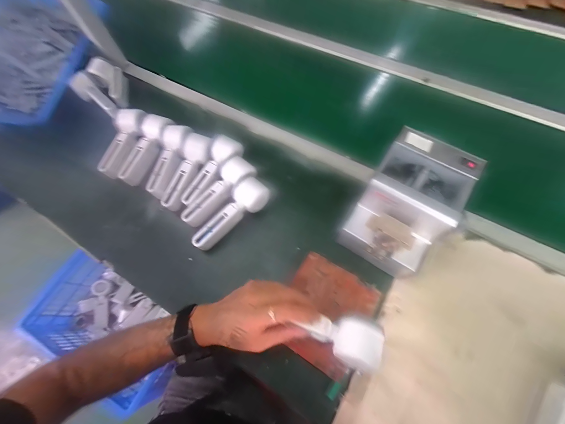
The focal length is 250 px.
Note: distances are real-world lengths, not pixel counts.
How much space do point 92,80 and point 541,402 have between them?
0.989 meters

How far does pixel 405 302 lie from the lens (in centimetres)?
41.6

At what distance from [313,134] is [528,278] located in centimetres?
107.9

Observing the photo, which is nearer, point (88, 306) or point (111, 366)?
point (111, 366)

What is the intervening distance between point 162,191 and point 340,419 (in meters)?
0.473

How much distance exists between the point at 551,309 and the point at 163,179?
0.695 m

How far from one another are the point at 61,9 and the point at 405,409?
1088 mm

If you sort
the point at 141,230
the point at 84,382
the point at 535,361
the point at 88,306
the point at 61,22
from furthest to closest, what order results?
the point at 88,306
the point at 61,22
the point at 141,230
the point at 535,361
the point at 84,382

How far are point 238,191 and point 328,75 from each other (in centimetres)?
100.0

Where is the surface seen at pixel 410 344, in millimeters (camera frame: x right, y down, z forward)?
(202, 209, 387)

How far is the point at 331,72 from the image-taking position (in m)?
1.179

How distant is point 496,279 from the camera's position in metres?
0.415

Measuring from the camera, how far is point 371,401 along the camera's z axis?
35.6 centimetres

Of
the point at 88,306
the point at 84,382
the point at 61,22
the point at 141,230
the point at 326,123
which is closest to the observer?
the point at 84,382

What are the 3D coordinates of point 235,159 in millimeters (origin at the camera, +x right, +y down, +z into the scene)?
(-91, -102, 476)

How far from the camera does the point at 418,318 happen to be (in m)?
0.404

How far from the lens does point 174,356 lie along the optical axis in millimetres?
352

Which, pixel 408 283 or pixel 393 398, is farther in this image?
pixel 408 283

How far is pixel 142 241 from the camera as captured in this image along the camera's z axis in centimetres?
50.4

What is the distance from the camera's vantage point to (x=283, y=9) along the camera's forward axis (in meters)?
0.956

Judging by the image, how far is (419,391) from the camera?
36.2cm

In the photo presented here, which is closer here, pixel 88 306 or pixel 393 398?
pixel 393 398

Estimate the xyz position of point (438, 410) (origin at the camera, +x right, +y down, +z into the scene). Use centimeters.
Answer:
(22.3, 28.3, 35.0)
